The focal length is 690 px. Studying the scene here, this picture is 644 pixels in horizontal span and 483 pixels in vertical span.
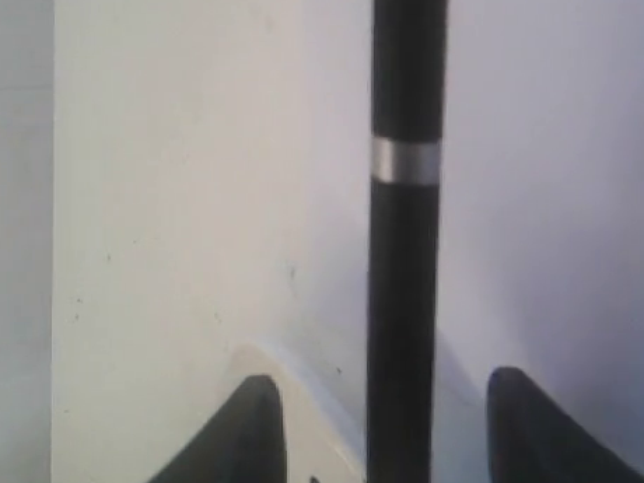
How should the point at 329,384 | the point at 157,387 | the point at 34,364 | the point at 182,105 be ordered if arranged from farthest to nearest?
the point at 34,364
the point at 157,387
the point at 182,105
the point at 329,384

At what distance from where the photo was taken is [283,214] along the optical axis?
213 millimetres

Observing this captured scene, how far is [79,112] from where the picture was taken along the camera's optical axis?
44.2cm

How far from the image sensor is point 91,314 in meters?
0.50

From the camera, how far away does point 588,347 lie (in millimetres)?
116

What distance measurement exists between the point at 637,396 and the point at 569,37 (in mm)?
60

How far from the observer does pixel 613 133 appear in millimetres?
107

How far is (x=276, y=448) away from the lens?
0.11 m

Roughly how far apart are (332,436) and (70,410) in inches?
20.08

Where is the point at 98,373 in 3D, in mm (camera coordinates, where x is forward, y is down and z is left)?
(505, 94, 158)

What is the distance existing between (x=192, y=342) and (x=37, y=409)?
2.061ft

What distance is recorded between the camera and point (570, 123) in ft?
0.37

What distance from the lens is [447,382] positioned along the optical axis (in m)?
0.15

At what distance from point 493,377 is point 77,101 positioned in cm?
38.9

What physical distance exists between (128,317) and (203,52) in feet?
0.67

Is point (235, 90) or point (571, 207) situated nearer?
point (571, 207)

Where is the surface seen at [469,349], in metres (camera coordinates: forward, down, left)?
(0.143, 0.023, -0.031)

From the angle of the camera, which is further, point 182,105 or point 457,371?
point 182,105

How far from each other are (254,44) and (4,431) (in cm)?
78.4

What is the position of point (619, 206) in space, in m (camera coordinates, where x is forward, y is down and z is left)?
(0.107, -0.006, -0.047)

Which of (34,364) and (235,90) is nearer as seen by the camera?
(235,90)

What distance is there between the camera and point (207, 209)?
26.9 cm

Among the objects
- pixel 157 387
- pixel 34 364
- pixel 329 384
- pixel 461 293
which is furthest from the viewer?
pixel 34 364
